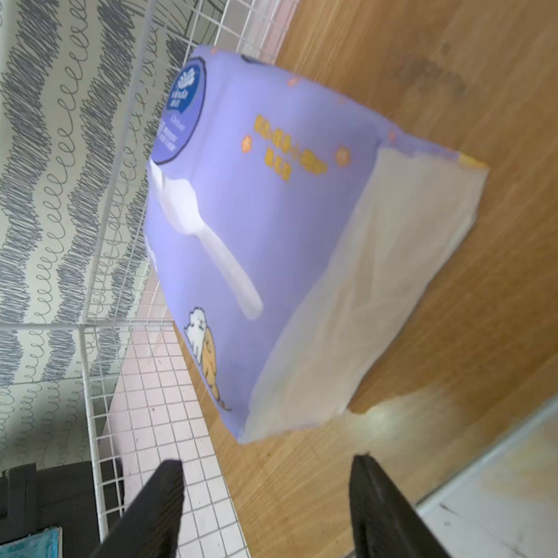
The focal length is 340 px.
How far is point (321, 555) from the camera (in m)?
0.149
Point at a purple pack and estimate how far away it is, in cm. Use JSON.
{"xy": [310, 214], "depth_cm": 8.4}
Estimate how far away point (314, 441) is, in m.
0.154
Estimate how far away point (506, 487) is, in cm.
10.8
